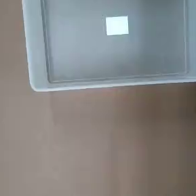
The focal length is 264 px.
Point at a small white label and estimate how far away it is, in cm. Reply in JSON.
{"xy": [117, 24], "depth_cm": 54.2}
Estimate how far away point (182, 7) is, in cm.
53.6
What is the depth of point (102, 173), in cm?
59.0
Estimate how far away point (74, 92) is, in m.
0.563
